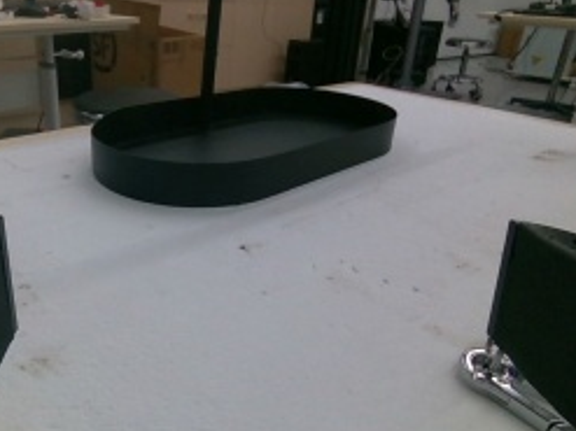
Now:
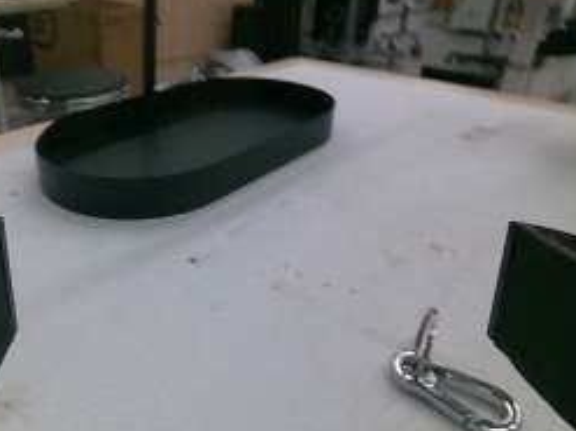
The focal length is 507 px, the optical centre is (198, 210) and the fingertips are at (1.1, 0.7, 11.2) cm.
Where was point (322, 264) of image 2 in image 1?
[381, 262]
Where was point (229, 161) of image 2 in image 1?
[285, 157]
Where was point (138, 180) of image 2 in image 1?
[192, 166]
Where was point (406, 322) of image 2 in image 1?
[475, 323]
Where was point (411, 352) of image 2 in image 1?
[483, 350]
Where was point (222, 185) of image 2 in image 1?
[277, 181]
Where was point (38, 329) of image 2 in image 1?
[80, 297]
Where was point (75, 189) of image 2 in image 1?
[128, 173]
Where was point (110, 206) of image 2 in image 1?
[161, 191]
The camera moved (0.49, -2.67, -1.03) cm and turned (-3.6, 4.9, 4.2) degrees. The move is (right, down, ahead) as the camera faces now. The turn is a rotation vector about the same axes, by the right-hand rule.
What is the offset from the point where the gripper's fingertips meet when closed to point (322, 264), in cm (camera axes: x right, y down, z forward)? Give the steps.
Match in image 1: (381, 262)
Lens distortion: small
With the camera's turn undone = (381, 262) rotated by (3.6, -4.9, -4.2) degrees = (335, 217)
Disparity in y = 217 − 264 = -47 px
Pixels from centre = 217 − 210 = 7 px
Depth = (focal length × move down − pixels from centre × move ahead) / disparity = (507 × (-2.67) − 7 × (-1.03)) / (-47) = (-1353.69 − (-7.21)) / (-47) = -1346.48 / (-47) = 28.6 cm
Right of the camera = (x − centre x) × depth / focal length = (322 − 198) × 28.6 / 507 = 7.0 cm
Down from the camera = (y − centre y) × depth / focal length = (264 − 210) × 28.6 / 507 = 3.0 cm
From the fingertips = (right, down, depth) − fingertips = (7.0, 3.0, 28.6) − (1.1, 0.7, 11.2) = (5.9, 2.3, 17.4) cm
Between the fingers? no
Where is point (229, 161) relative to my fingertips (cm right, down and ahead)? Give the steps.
Match in image 1: (285, 157)
Lens distortion: small
With the camera's turn undone = (285, 157) rotated by (3.6, -4.9, -4.2) degrees = (236, 121)
Disparity in y = 121 − 161 = -40 px
Pixels from centre = 121 − 210 = -89 px
Depth = (focal length × move down − pixels from centre × move ahead) / disparity = (507 × (-2.67) − (-89) × (-1.03)) / (-40) = (-1353.69 − 91.67) / (-40) = -1445.36 / (-40) = 36.1 cm
Right of the camera = (x − centre x) × depth / focal length = (229 − 198) × 36.1 / 507 = 2.2 cm
Down from the camera = (y − centre y) × depth / focal length = (161 − 210) × 36.1 / 507 = -3.5 cm
From the fingertips = (right, down, depth) − fingertips = (2.2, -3.5, 36.1) − (1.1, 0.7, 11.2) = (1.1, -4.2, 24.9) cm
Between the fingers? no
